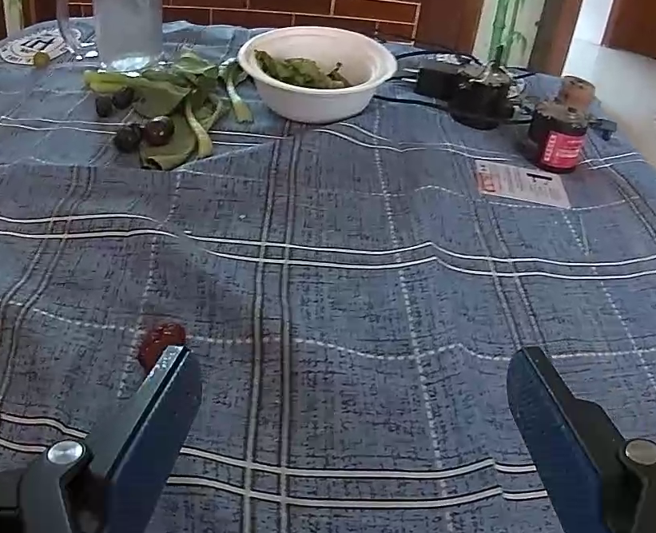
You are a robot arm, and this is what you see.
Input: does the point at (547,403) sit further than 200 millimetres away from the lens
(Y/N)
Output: N
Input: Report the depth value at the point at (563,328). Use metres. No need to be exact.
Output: The depth is 0.28 metres.
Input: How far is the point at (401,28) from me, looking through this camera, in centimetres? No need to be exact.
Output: 103 centimetres or so.
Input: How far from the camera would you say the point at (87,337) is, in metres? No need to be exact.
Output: Roughly 0.24 metres.
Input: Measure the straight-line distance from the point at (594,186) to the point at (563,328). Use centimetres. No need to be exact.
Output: About 19 centimetres.
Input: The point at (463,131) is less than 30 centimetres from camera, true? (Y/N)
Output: N
